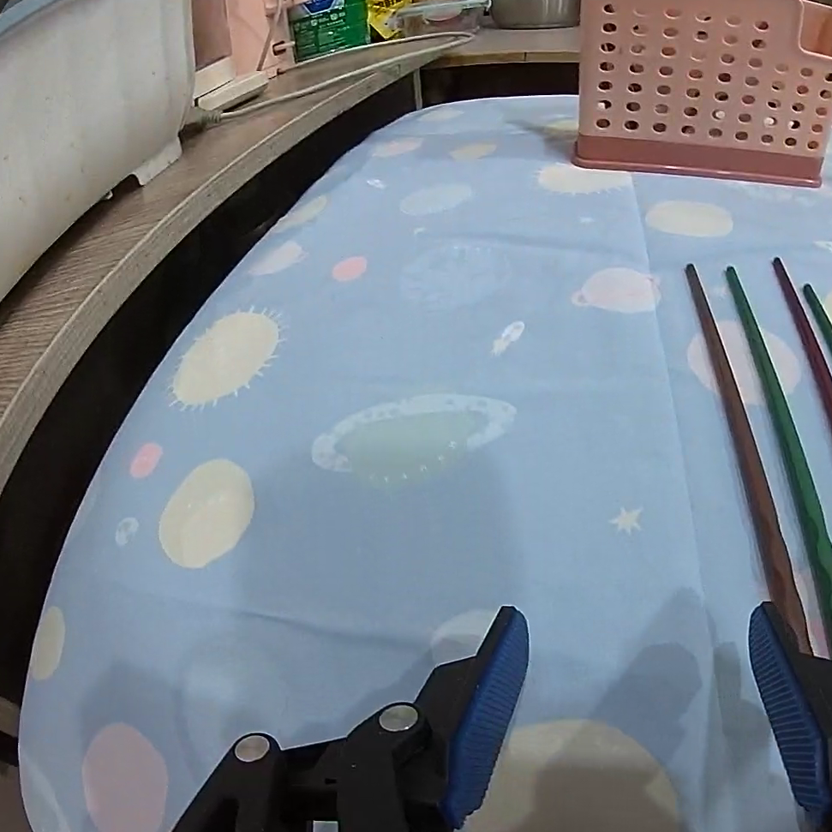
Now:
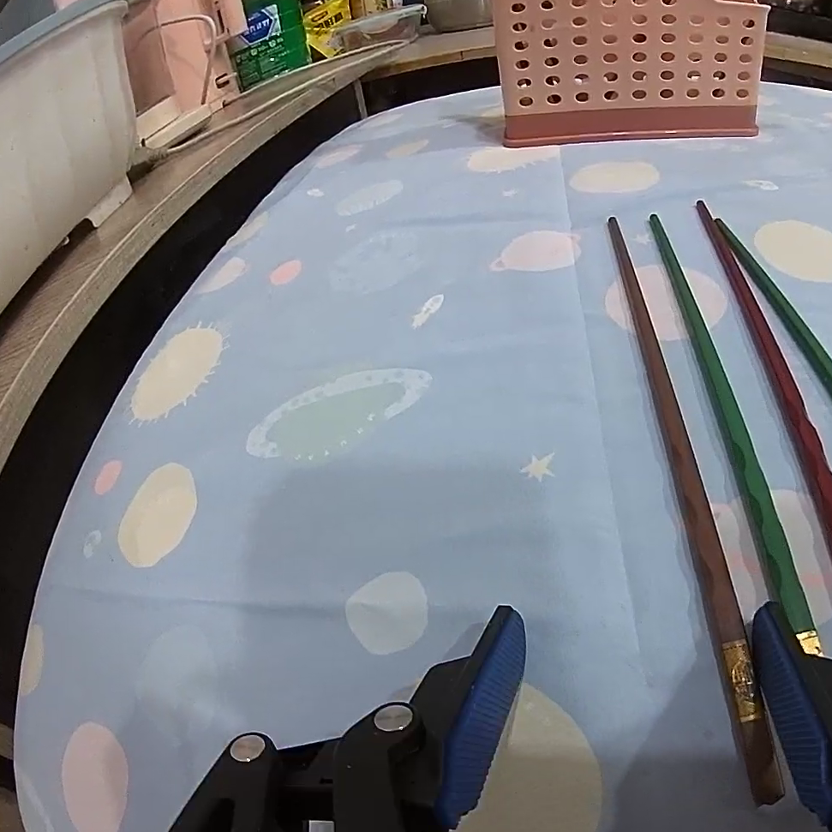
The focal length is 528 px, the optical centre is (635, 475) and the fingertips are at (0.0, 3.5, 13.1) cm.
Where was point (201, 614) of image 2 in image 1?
[260, 628]
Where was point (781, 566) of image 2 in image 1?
out of view
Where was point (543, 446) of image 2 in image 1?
[631, 500]
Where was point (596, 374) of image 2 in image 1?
[681, 433]
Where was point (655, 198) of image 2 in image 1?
[731, 249]
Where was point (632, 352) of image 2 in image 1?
[717, 414]
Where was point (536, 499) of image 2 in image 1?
[625, 553]
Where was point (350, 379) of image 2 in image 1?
[428, 399]
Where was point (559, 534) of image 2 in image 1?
[648, 590]
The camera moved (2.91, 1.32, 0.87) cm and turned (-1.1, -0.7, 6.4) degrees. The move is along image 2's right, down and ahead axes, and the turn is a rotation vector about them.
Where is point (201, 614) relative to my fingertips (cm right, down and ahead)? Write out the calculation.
Same point in image 1: (260, 628)
Lens distortion: too large to triangulate
Depth by eye ≈ 12.0 cm
Right of the camera ≈ -13.7 cm
Down from the camera ≈ 4.4 cm
From the fingertips = (right, down, depth) − fingertips = (-13.7, 4.4, 12.0) − (0.0, 3.5, 13.1) = (-13.7, 0.9, -1.1) cm
Between the fingers? no
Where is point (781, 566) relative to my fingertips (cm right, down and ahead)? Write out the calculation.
Same point in image 1: out of view, so can't triangulate
Depth by eye ≈ 13.3 cm
Right of the camera ≈ 3.8 cm
Down from the camera ≈ 2.4 cm
From the fingertips = (right, down, depth) − fingertips = (3.8, 2.4, 13.3) − (0.0, 3.5, 13.1) = (3.8, -1.1, 0.2) cm
Between the fingers? maybe
